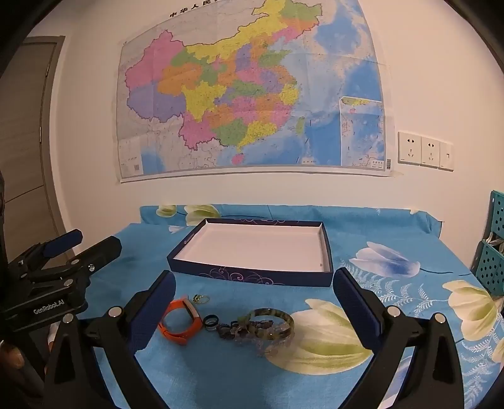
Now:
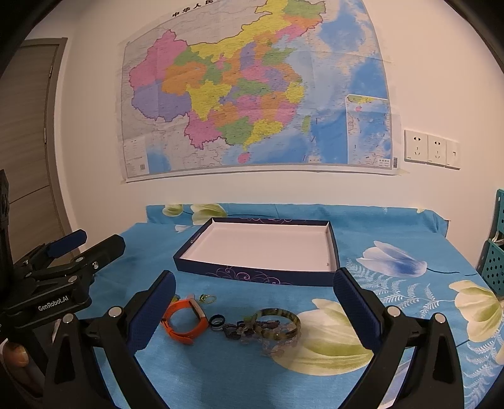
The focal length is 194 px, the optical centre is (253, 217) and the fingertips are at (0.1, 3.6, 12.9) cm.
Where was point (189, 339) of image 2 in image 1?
[183, 339]
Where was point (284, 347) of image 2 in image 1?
[278, 347]
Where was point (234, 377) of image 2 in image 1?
[229, 376]
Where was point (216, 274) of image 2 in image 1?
[210, 274]
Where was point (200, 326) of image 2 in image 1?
[194, 326]
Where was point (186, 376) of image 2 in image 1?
[181, 377]
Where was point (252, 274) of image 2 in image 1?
[245, 274]
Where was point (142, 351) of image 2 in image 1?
[141, 352]
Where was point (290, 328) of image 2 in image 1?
[283, 327]
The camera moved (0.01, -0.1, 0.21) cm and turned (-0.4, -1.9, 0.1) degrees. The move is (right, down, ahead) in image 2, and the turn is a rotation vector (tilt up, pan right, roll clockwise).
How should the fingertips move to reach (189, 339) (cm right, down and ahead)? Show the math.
Match in image 1: (183, 339)
Lens distortion: too large to triangulate
Estimated depth ≈ 19.5 cm
Right of the camera ≈ -7.9 cm
Down from the camera ≈ 15.0 cm
From the fingertips = (right, down, depth) − fingertips = (-7.9, 15.0, 19.5) − (0.1, 3.6, 12.9) = (-8.0, 11.4, 6.6) cm
Would closing now pinch that exact spot? no
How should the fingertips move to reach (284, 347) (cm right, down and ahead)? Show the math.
Match in image 1: (278, 347)
Lens distortion: too large to triangulate
Estimated depth ≈ 19.1 cm
Right of the camera ≈ 3.7 cm
Down from the camera ≈ 15.6 cm
From the fingertips = (right, down, depth) − fingertips = (3.7, 15.6, 19.1) − (0.1, 3.6, 12.9) = (3.6, 12.0, 6.2) cm
Would closing now pinch that exact spot? no
